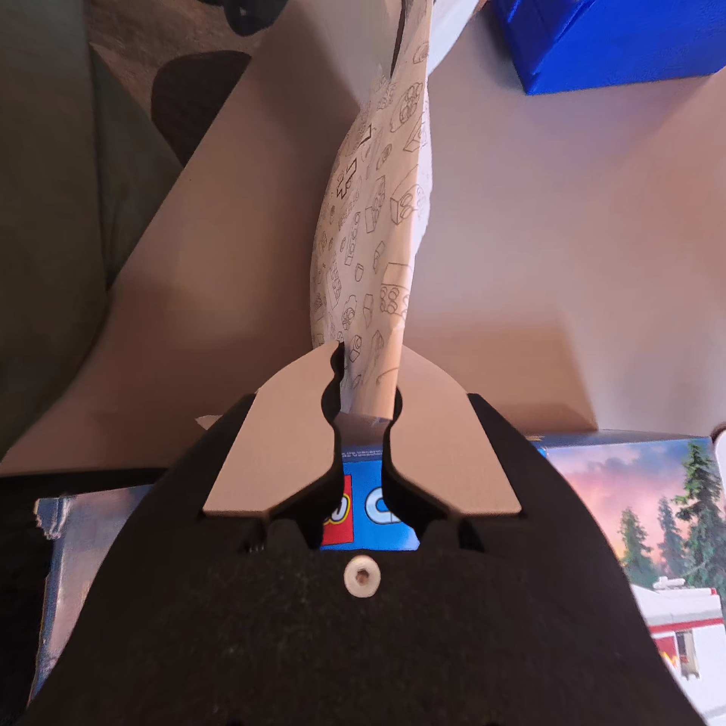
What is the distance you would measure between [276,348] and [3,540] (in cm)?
18.4

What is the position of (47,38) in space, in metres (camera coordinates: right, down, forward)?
(-0.173, -0.179, 0.168)

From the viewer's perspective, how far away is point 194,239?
0.235 m

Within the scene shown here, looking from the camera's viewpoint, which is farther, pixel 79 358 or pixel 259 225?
pixel 259 225

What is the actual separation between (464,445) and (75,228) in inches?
9.53

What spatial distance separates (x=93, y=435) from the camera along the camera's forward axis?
203mm

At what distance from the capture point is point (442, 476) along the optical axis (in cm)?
7.0

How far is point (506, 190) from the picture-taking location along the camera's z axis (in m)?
0.288

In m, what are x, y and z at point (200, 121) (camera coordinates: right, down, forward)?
(-0.170, -0.252, 0.318)

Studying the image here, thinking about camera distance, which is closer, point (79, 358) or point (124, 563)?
point (124, 563)

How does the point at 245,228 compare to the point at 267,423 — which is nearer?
the point at 267,423

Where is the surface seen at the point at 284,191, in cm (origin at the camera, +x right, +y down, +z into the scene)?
(-6.5, -14.3, 25.3)

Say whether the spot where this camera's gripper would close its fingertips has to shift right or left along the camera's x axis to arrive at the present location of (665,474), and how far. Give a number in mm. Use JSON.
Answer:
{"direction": "right", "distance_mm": 176}

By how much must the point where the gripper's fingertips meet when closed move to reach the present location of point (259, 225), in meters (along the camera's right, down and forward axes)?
(-0.083, -0.102, 0.101)

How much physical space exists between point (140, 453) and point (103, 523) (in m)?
0.113

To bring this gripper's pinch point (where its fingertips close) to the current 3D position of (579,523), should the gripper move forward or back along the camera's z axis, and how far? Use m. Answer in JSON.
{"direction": "back", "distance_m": 0.083}

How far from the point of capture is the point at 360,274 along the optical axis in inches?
5.51

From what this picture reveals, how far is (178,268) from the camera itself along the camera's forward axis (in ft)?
0.753

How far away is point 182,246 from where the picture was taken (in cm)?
23.3

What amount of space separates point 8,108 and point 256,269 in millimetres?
138

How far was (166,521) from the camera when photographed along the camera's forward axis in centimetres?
6.1

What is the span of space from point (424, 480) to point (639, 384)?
0.314 meters

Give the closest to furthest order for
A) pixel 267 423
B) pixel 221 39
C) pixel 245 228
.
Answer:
pixel 267 423
pixel 245 228
pixel 221 39

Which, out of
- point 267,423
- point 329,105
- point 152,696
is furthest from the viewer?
point 329,105

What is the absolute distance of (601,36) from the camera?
10.42 inches

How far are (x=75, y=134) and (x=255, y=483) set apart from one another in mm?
241

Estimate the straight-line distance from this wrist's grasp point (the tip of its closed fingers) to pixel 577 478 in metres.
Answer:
0.141
